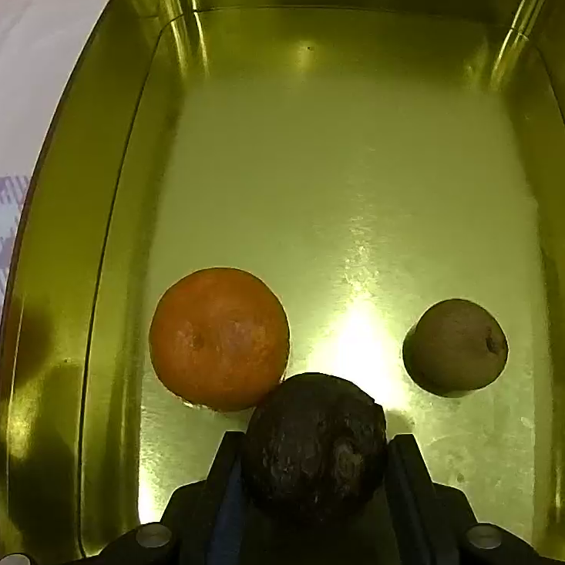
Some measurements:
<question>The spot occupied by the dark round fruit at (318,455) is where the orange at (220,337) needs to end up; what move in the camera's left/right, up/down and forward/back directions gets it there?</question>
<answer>right 2.3cm, down 2.6cm and back 1.0cm</answer>
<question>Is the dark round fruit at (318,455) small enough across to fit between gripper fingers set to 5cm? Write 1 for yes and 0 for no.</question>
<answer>1</answer>
